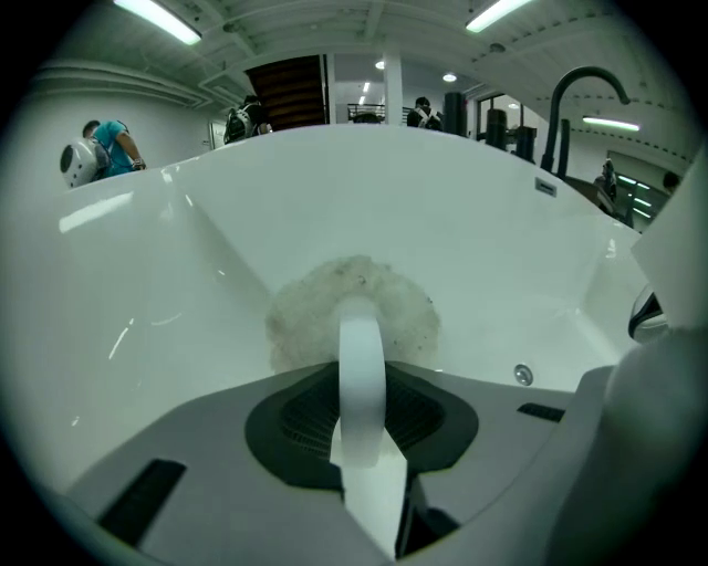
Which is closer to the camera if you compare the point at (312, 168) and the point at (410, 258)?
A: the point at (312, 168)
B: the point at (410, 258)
A
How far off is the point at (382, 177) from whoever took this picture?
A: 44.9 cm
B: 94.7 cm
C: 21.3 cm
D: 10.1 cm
C
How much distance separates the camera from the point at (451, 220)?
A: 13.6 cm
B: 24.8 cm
B
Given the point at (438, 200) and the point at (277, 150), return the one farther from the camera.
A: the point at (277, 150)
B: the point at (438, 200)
B
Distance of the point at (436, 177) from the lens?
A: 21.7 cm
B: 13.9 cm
A
